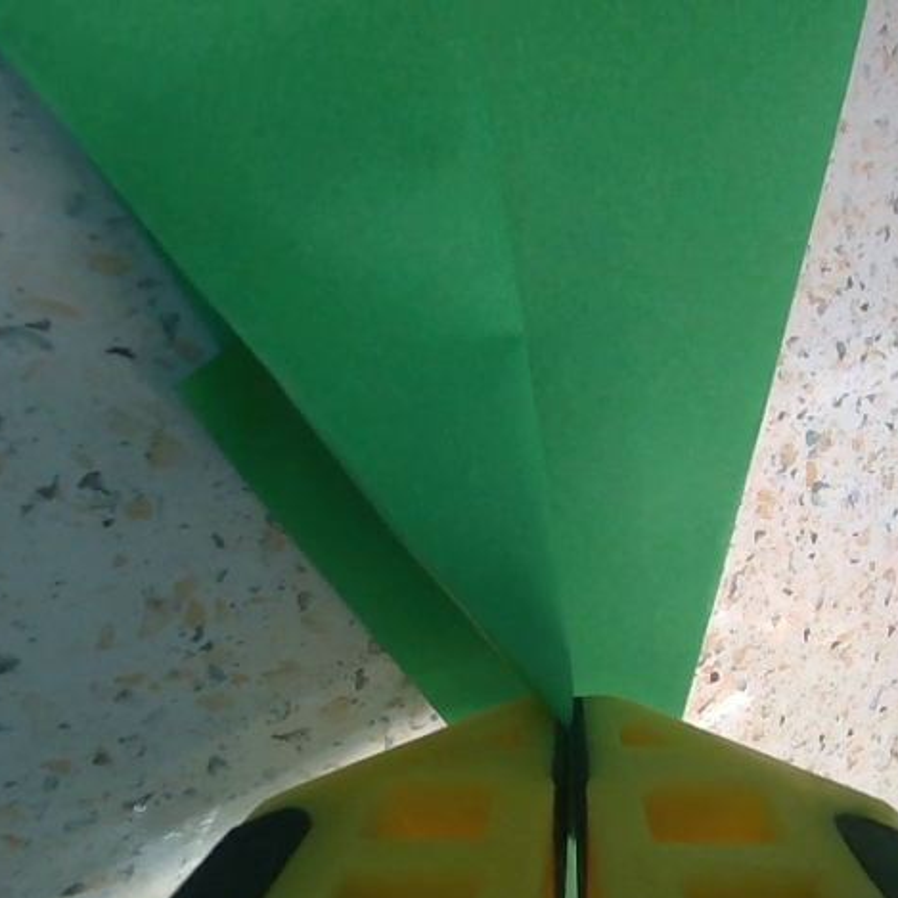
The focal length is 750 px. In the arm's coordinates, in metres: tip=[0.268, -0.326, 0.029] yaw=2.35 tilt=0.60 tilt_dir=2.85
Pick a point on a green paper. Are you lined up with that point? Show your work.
Green paper: at (498, 230)
Spot straight below the gripper: (510, 675)
Error right in the image ≈ -0.003 m
Error up in the image ≈ 0.062 m
Image right, in the arm's axes = (cos(yaw), sin(yaw)) = (cos(2.35), sin(2.35)) = (-0.703, 0.711)
Image up, in the arm's axes = (-sin(yaw), cos(yaw)) = (-0.711, -0.703)
Move = error right × image right + error up × image up = -0.003 × (-0.703, 0.711) + 0.062 × (-0.711, -0.703) = (-0.042, -0.046) m
New position = tip + move = (0.268, -0.326) + (-0.042, -0.046) = (0.226, -0.372) m
Length of the move = √((-0.042)² + (-0.046)²) = 0.062 m
Lined up (within 0.02 m)? 0.062 ≥ 0.02, so no
